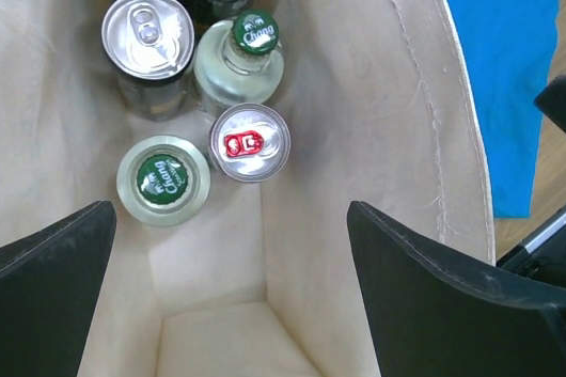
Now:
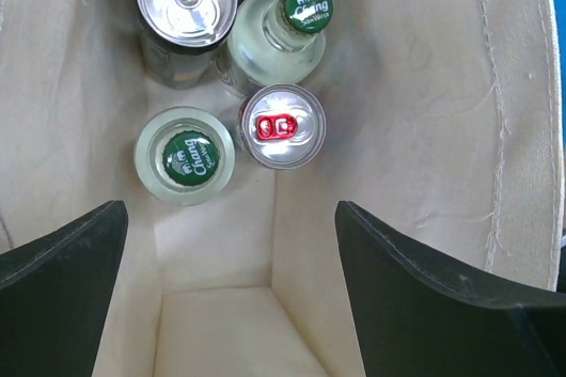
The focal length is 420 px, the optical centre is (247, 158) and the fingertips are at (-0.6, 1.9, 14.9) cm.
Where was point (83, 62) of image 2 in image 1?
[62, 103]
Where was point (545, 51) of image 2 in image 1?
[450, 47]
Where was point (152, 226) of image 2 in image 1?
[146, 253]
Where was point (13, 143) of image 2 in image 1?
out of view
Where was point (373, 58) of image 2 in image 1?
[327, 72]
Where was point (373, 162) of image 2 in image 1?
[339, 167]
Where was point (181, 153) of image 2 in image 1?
[153, 175]
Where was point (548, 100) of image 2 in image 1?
[460, 89]
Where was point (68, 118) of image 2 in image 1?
[50, 153]
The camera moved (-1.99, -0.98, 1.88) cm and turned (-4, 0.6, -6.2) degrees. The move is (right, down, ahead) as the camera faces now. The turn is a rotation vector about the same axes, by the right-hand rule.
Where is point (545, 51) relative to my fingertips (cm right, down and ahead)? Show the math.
In image 1: (450, 47)
Lens distortion: small
With the camera's turn undone = (450, 47) rotated by (4, -0.6, 6.2) degrees = (461, 39)
Parallax in x = 461 - 545 = -84 px
Pixels from centre = 461 - 247 = 214 px
Depth = (focal length * move right - pixels from centre * move ahead) / parallax = (420 * (-1.99) - 214 * 1.88) / (-84) = (-835.8 - 402.32) / (-84) = -1238.12 / (-84) = 14.7 cm
Right of the camera: about 10.6 cm
Down from the camera: about -3.8 cm
Offset = (right, down, depth) - fingertips = (10.6, -3.8, 14.7) - (-0.6, 1.9, 14.9) = (11.2, -5.7, -0.2) cm
Between the fingers? no
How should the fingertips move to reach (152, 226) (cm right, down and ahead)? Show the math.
In image 1: (146, 253)
Lens distortion: small
With the camera's turn undone = (146, 253) rotated by (4, -0.6, 6.2) degrees = (135, 211)
Parallax in x = 135 - 152 = -17 px
Pixels from centre = 135 - 247 = -112 px
Depth = (focal length * move right - pixels from centre * move ahead) / parallax = (420 * (-1.99) - (-112) * 1.88) / (-17) = (-835.8 - (-210.56)) / (-17) = -625.24 / (-17) = 36.8 cm
Right of the camera = (x - centre x) * depth / focal length = (152 - 247) * 36.8 / 420 = -8.3 cm
Down from the camera = (y - centre y) * depth / focal length = (226 - 158) * 36.8 / 420 = 6.0 cm
Offset = (right, down, depth) - fingertips = (-8.3, 6.0, 36.8) - (-0.6, 1.9, 14.9) = (-7.7, 4.1, 21.9) cm
Between the fingers? no
